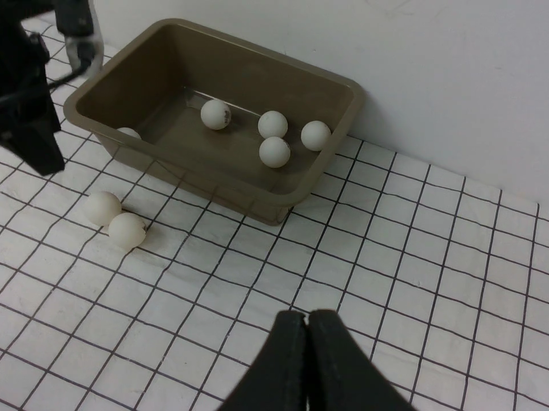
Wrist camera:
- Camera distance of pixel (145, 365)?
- Somewhere near 51.5 cm.
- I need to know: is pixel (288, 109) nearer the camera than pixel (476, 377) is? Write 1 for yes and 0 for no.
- 0
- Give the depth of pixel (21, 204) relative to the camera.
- 63.8 cm, roughly.
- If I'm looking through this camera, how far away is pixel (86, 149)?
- I'd say 70.1 cm.
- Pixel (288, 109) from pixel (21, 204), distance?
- Best guess: 36.0 cm.
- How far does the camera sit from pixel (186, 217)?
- It's roughly 63.4 cm from the lens.
